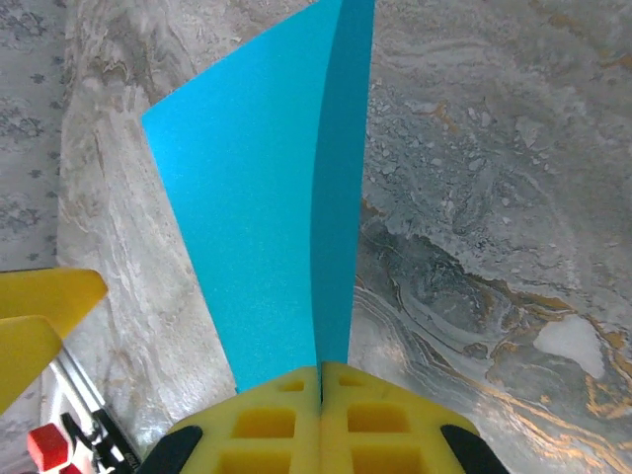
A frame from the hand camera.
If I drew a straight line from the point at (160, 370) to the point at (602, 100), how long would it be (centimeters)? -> 34.6 cm.
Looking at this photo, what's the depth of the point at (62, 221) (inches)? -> 18.4 in.
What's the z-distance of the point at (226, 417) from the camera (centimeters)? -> 6.7 cm.
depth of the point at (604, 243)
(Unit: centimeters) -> 12.4 cm.
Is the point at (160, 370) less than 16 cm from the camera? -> No.
